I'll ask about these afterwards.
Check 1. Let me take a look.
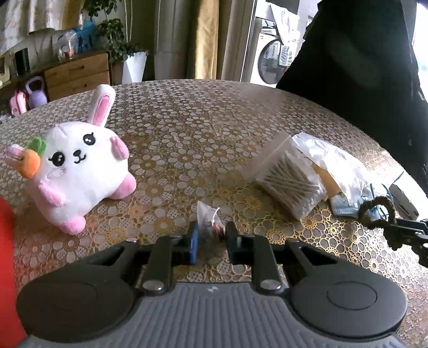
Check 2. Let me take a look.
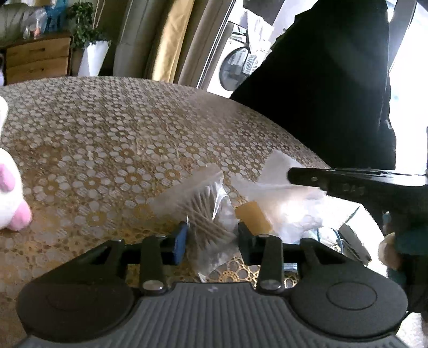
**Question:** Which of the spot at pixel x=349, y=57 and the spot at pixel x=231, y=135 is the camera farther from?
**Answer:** The spot at pixel x=349, y=57

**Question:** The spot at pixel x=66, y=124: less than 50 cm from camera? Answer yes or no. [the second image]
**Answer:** Yes

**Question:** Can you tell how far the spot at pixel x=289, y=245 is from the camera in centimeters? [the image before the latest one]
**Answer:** 8.8 cm

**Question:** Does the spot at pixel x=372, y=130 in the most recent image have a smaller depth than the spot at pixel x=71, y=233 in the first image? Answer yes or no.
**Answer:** No

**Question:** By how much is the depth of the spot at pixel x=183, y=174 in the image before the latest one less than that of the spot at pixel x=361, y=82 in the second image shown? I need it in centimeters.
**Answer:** 22.1 cm

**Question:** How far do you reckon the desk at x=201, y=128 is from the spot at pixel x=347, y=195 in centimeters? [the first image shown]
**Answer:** 23.1 cm

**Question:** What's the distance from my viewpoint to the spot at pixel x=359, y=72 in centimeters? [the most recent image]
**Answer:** 44.4 cm

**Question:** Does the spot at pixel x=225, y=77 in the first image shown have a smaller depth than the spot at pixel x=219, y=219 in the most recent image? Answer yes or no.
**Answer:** No

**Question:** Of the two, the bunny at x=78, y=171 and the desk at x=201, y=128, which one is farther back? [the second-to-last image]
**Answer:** The desk

